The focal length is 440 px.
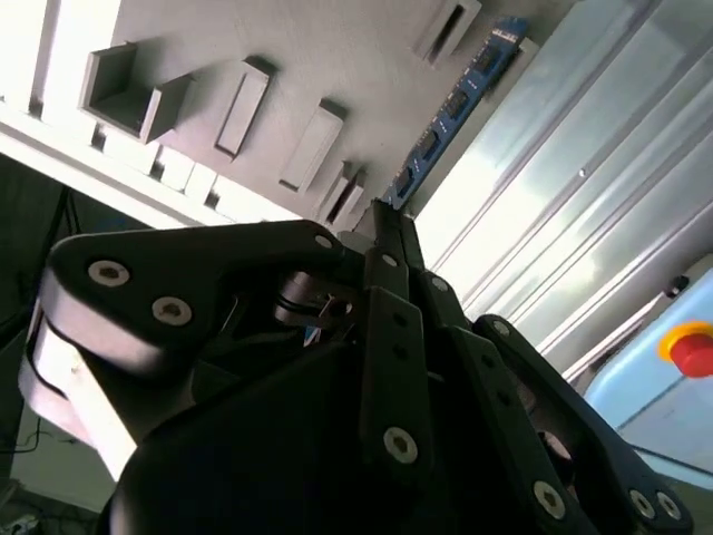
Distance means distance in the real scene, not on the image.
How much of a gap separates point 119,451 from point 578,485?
9.0 cm

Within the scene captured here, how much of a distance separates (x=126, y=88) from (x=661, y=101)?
0.312m

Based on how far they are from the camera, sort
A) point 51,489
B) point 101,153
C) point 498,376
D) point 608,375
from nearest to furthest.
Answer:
point 498,376 < point 101,153 < point 608,375 < point 51,489

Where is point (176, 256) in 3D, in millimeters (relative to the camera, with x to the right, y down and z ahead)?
(-35, -1, 87)

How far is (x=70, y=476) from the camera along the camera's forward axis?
1762 mm

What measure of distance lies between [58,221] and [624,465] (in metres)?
1.332

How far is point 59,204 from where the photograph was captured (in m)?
1.116

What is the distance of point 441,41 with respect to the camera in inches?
8.75

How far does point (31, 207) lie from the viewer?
1.224 m

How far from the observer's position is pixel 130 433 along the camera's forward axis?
0.065 metres

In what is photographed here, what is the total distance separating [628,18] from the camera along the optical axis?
232 millimetres

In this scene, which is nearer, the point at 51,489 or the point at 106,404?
the point at 106,404

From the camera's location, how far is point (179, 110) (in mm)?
262

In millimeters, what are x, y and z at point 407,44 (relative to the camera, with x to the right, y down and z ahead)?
(28, -119, 238)

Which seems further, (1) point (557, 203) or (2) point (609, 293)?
(2) point (609, 293)

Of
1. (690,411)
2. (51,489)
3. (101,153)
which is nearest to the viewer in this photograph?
(101,153)

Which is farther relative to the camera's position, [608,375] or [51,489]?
[51,489]

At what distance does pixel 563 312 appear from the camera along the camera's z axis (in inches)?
13.21

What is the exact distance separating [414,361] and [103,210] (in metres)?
1.332

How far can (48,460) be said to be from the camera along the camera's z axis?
5.620ft

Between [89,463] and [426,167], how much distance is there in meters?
2.044

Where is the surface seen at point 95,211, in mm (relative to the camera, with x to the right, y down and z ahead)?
(-715, -145, 1204)

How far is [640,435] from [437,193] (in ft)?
0.855
